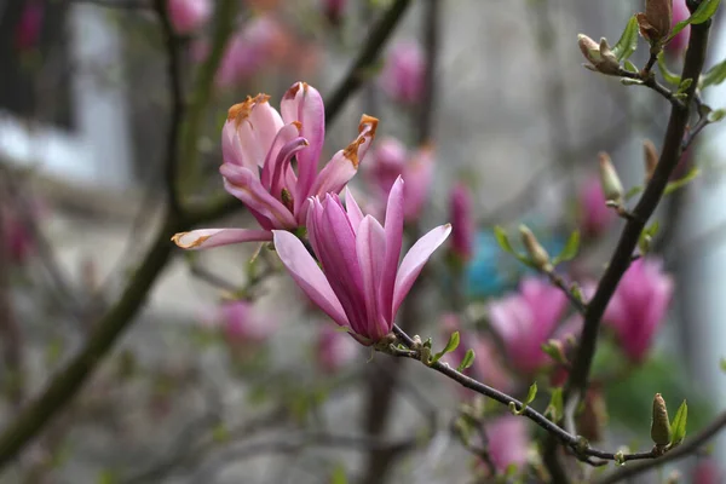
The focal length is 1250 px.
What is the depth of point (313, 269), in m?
0.56
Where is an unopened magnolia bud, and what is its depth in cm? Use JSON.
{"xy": [660, 422], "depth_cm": 56.4}
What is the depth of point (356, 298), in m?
0.57
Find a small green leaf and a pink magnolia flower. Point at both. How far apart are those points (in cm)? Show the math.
Small green leaf: pixel (679, 425), depth ≈ 58.1 cm
Pink magnolia flower: pixel (271, 165), depth ≈ 58.9 cm
Offset in the image plane ≈ 22.6 cm
Depth offset = 58.9 − 58.1 = 0.8 cm
Distance = √(offset in the image plane² + depth offset²) = √(22.6² + 0.8²) = 22.6 cm
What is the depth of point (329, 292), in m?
0.57
